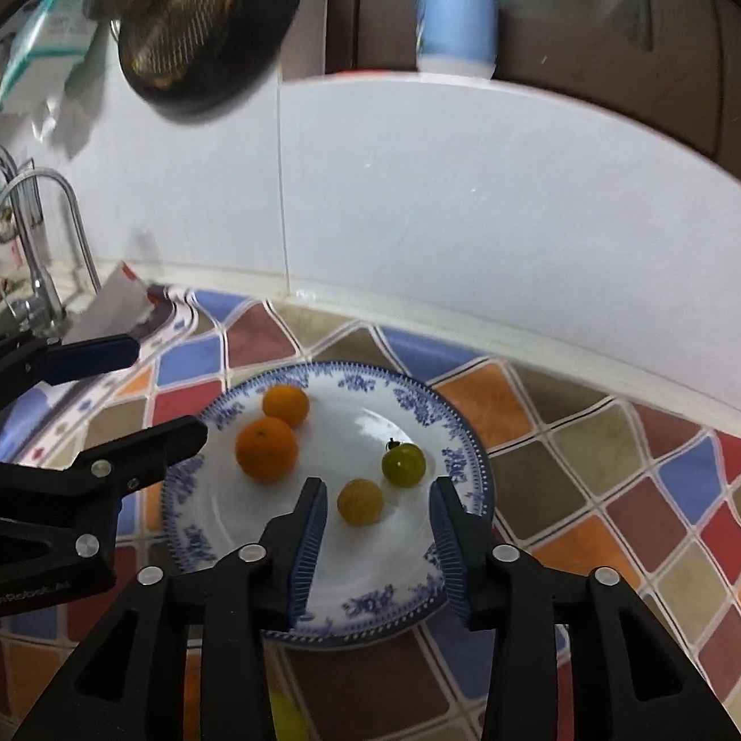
Is the small yellow-orange fruit at column 360, row 502 wider than what fits between fingers that open to 3.7 cm? (yes/no)
No.
If the gripper fingers can only open to 5 cm, is the green tomato at column 403, row 465 narrow enough to fit between them? (yes/no)
Yes.
